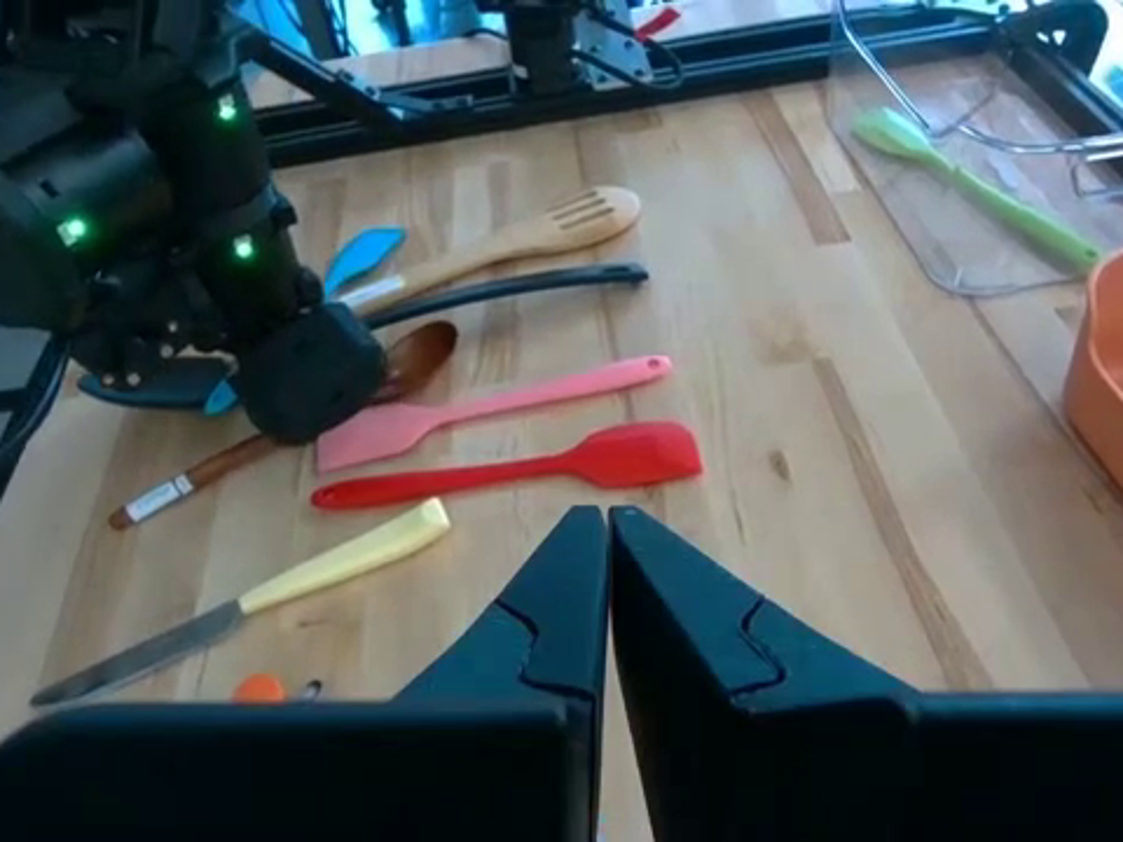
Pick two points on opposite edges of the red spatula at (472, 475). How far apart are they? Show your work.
Physical size ≈ 20.7 cm
Edges: (313, 495), (696, 447)
Size in the image = √((696 − 313)² + (495 − 447)²) = 386 px
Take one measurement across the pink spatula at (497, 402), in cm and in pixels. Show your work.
Physical size ≈ 20.8 cm
Edges: (316, 448), (667, 360)
Size in the image = √((667 − 316)² + (448 − 360)²) = 362 px
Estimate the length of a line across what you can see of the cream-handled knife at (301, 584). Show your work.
Physical size ≈ 20.4 cm
Edges: (58, 703), (445, 515)
Size in the image = √((445 − 58)² + (703 − 515)²) = 430 px
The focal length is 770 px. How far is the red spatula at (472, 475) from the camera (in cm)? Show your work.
Depth = focal length × physical size ÷ size in the image = 770 × 20.7 ÷ 386 = 41.3 cm
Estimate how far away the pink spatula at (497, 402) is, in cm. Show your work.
Depth = focal length × physical size ÷ size in the image = 770 × 20.8 ÷ 362 = 44.2 cm
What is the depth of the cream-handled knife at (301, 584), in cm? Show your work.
Depth = focal length × physical size ÷ size in the image = 770 × 20.4 ÷ 430 = 36.5 cm
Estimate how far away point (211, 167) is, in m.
0.31
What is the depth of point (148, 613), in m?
0.39
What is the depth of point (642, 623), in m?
0.09
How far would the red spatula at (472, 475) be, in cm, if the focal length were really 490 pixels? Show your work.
Depth = focal length × physical size ÷ size in the image = 490 × 20.7 ÷ 386 = 26.3 cm
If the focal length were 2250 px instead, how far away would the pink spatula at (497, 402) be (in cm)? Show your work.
Depth = focal length × physical size ÷ size in the image = 2250 × 20.8 ÷ 362 = 129.3 cm
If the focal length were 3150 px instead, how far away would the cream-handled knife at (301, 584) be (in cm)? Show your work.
Depth = focal length × physical size ÷ size in the image = 3150 × 20.4 ÷ 430 = 149.4 cm
